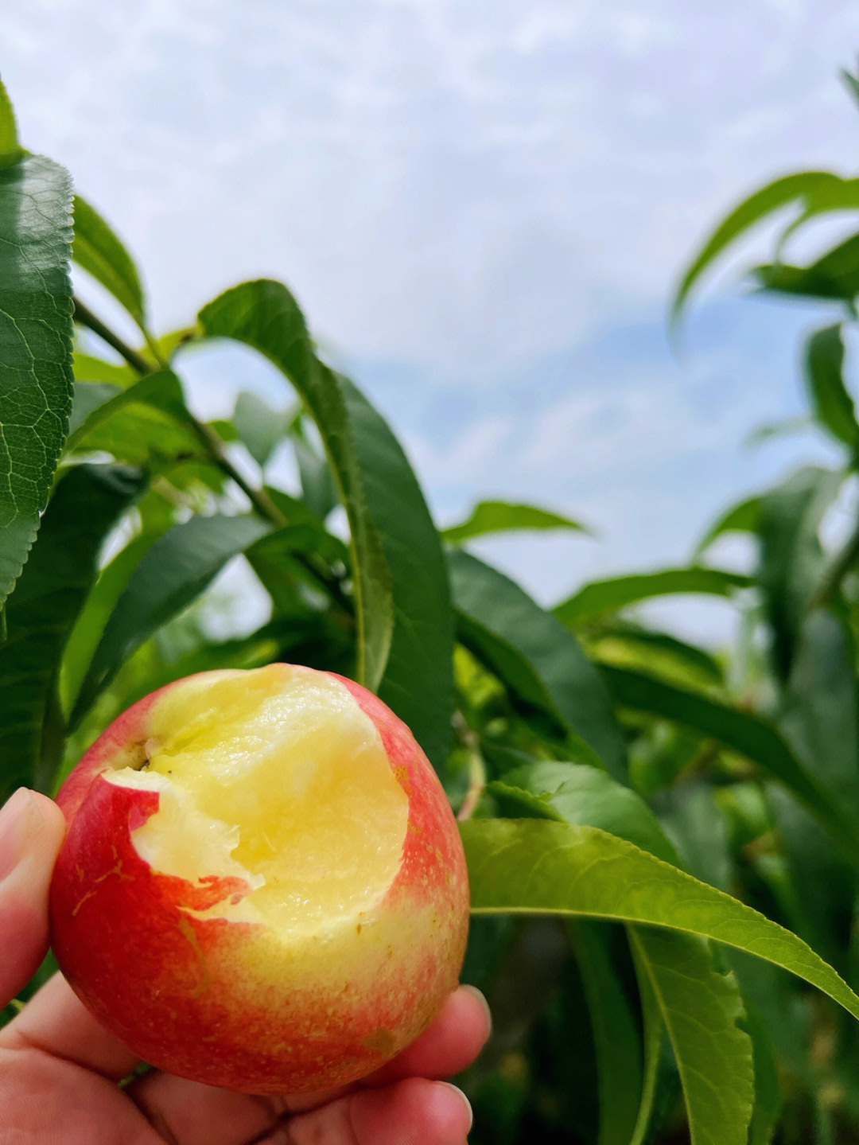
> What depth does the camera see the peach at [260, 881] at? In inches, please.
8.2 inches
> Verify: width of the peach at [260, 881] > 5 inches? Answer yes or no.
no
